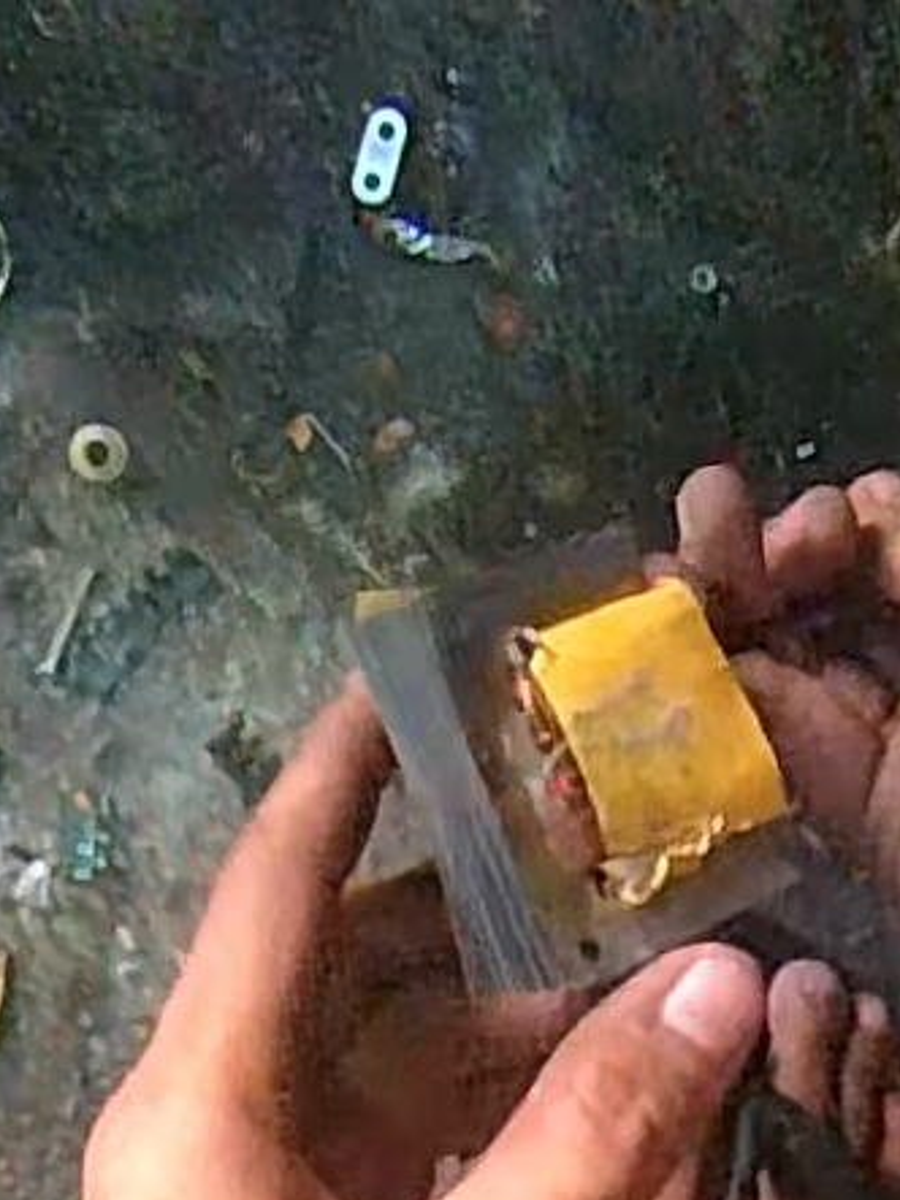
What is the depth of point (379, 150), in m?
0.428
